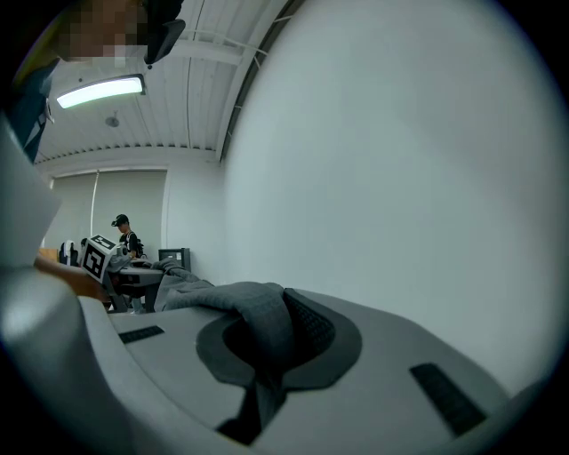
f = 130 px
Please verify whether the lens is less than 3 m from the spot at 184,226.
Yes.

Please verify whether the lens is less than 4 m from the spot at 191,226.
Yes.

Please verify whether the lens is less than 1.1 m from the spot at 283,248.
Yes.

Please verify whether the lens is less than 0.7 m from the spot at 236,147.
No.

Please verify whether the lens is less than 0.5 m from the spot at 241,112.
No.

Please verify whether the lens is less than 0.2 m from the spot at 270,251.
No.

